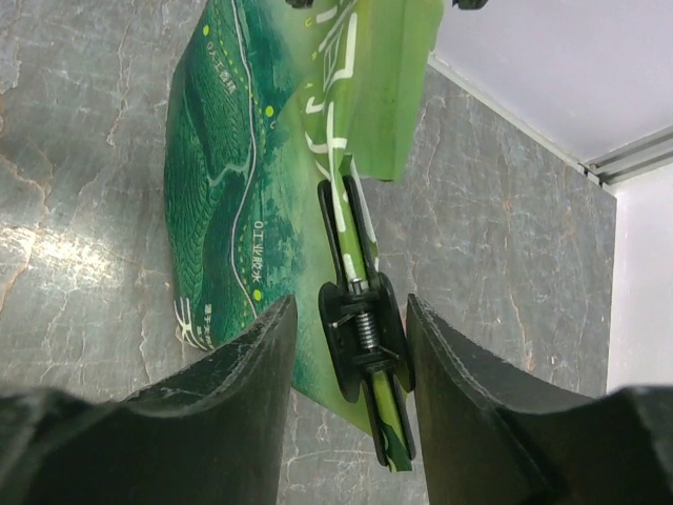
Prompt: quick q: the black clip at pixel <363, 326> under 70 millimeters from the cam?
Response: Nope.

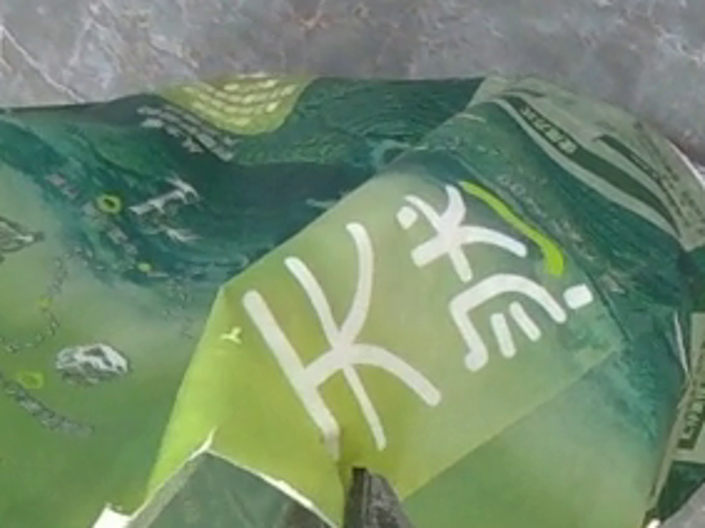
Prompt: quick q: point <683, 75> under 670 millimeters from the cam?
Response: Yep.

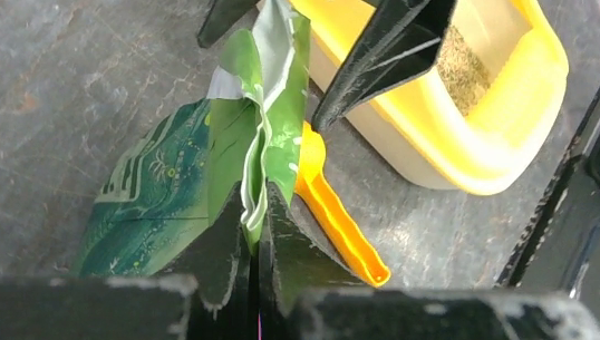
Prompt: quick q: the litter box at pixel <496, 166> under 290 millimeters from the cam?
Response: Nope.

